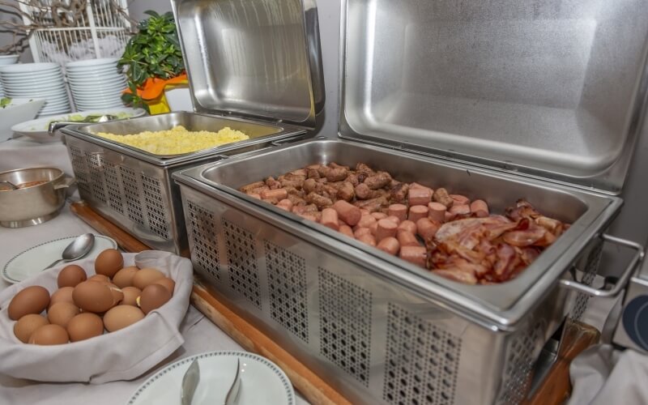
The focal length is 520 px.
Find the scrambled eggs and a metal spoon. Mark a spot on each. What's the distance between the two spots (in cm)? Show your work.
Scrambled eggs: pixel (176, 140), depth: about 102.6 cm
Metal spoon: pixel (76, 249), depth: about 84.8 cm
Difference in the image plane: about 22.8 cm
Depth difference = 102.6 - 84.8 = 17.8 cm
Straight-line distance = sqrt(difference in the image plane^2 + depth difference^2) = sqrt(22.8^2 + 17.8^2) = 28.9 cm
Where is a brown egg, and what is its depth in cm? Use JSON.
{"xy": [93, 296], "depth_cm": 65.0}
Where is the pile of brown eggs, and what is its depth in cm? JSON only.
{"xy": [88, 302], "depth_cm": 65.0}
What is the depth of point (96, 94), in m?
1.422
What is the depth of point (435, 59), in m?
0.807
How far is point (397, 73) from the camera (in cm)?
86.6
